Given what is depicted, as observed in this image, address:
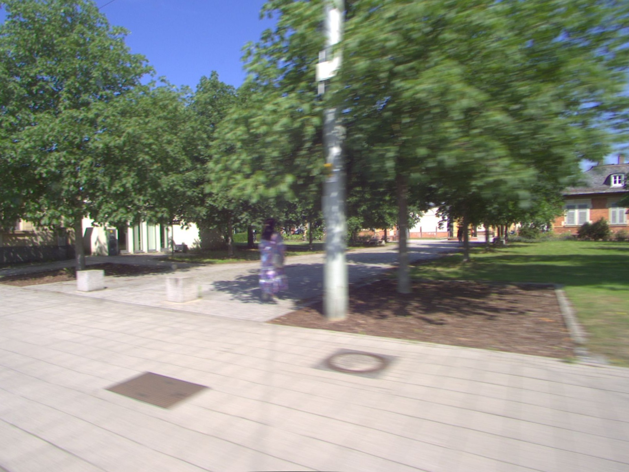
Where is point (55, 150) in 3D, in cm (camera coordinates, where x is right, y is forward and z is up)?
(-795, 1147, 254)

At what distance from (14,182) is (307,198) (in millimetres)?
10895

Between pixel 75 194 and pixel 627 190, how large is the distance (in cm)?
4156

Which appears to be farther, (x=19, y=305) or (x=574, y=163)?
(x=19, y=305)

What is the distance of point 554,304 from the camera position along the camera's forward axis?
6.68 metres

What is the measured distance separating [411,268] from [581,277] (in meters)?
5.04

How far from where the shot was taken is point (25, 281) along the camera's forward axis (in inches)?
472

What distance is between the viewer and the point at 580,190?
137 feet

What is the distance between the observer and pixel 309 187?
258 inches

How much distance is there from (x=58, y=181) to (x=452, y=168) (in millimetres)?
10877

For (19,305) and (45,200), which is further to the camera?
(45,200)

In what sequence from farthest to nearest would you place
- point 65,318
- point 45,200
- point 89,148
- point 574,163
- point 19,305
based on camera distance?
point 45,200 > point 89,148 > point 19,305 > point 65,318 > point 574,163

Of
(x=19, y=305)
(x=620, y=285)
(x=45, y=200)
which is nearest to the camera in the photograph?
(x=19, y=305)

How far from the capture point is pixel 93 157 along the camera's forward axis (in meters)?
12.5

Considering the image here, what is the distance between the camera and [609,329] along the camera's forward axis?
5.12 metres

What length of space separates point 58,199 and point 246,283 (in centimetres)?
818

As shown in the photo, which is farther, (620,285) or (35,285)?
(35,285)

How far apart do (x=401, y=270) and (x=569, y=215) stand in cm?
3788

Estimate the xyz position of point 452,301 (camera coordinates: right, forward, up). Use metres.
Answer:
(2.68, 7.66, -1.22)

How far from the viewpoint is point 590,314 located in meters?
5.92

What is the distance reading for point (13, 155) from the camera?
10.4m

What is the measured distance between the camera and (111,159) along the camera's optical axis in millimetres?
12333

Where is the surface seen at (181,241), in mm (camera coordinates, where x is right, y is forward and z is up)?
(-9477, 26901, -365)
